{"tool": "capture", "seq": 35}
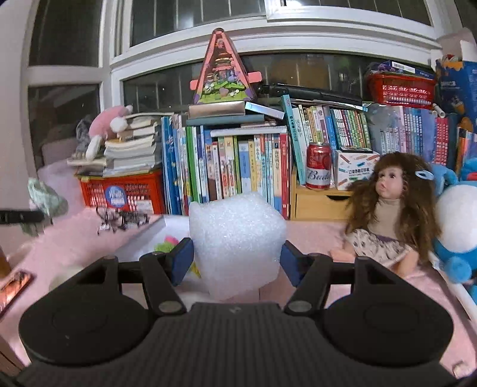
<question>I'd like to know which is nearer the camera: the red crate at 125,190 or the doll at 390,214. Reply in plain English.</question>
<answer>The doll, by the look of it.</answer>
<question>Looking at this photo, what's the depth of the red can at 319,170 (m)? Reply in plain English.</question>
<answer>Around 0.508 m.</answer>
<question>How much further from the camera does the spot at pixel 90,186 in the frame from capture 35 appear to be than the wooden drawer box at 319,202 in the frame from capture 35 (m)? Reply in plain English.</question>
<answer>Close to 0.147 m.</answer>
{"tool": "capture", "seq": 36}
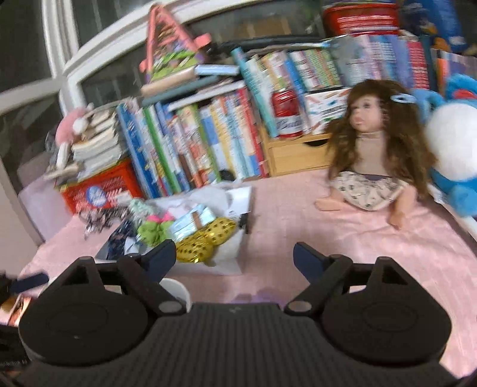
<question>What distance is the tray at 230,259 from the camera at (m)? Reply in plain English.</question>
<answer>I'd say 0.290 m.</answer>
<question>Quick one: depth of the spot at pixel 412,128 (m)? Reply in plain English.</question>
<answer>Looks like 0.250 m.</answer>
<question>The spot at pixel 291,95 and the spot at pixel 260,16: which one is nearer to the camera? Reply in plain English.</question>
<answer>I'd say the spot at pixel 291,95.</answer>
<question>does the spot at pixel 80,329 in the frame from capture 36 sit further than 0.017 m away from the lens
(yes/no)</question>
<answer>Yes</answer>
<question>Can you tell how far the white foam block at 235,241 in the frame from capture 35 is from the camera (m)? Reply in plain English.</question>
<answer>0.120 m.</answer>
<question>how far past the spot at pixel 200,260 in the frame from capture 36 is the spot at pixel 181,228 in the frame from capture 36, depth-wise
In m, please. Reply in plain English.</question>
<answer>It's 0.063 m deeper.</answer>
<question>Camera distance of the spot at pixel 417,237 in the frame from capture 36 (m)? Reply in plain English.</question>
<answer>I'd say 0.243 m.</answer>
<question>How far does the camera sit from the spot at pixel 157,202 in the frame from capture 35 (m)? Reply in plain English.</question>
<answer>The depth is 0.629 m.</answer>
